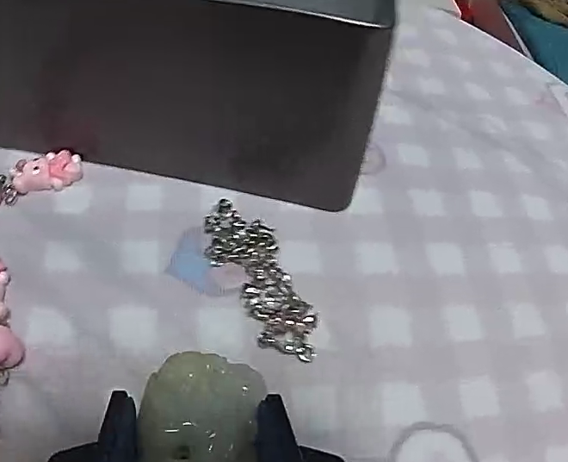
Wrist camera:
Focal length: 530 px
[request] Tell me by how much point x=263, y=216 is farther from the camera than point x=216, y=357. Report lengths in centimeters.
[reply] approx. 4.0 cm
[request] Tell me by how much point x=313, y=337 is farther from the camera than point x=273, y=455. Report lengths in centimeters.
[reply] approx. 4.6 cm
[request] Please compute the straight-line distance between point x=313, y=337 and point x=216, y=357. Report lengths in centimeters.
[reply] approx. 2.9 cm
